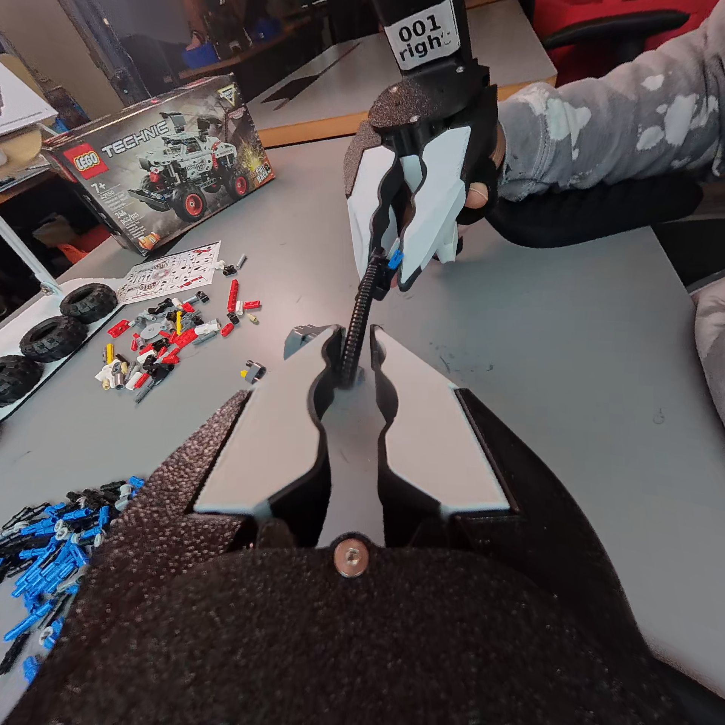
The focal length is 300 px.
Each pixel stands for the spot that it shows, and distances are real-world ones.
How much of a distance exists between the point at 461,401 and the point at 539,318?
0.19 m

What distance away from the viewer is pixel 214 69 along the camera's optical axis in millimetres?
2319

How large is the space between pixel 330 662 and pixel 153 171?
1.828ft

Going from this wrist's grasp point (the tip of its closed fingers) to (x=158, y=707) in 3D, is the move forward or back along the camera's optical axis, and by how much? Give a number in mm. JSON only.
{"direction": "back", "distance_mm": 115}

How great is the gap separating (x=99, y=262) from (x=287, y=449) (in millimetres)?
586

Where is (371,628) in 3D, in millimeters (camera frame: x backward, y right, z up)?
(-44, 1, -38)

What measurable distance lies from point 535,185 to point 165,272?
449 millimetres

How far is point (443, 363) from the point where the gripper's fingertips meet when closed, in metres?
0.10

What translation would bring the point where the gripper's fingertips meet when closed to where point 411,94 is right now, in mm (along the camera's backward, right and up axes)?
(-45, 31, 159)

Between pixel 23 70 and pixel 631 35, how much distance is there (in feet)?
7.01

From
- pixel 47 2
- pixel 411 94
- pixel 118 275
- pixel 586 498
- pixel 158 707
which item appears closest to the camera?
pixel 158 707

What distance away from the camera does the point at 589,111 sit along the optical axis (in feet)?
0.84

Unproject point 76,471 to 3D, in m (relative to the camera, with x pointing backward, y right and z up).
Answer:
(-0.235, -0.221, -0.085)

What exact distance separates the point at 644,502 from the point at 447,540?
0.16 metres

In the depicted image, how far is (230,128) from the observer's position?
46.3 cm

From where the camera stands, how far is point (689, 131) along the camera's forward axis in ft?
0.85

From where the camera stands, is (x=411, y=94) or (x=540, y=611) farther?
(x=411, y=94)

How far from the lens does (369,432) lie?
8.22 inches

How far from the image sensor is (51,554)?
194 millimetres

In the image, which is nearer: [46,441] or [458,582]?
[458,582]

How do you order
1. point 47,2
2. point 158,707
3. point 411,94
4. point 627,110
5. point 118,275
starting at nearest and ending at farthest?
1. point 158,707
2. point 411,94
3. point 627,110
4. point 118,275
5. point 47,2

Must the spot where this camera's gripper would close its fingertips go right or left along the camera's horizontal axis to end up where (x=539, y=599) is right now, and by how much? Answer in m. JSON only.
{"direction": "right", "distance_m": 0.027}

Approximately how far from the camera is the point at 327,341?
0.12m

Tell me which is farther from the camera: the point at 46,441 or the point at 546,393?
the point at 46,441

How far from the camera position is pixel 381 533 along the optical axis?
0.555 ft

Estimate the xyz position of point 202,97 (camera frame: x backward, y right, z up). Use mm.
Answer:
(-424, -222, 369)

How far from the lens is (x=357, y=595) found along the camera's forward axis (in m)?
0.05
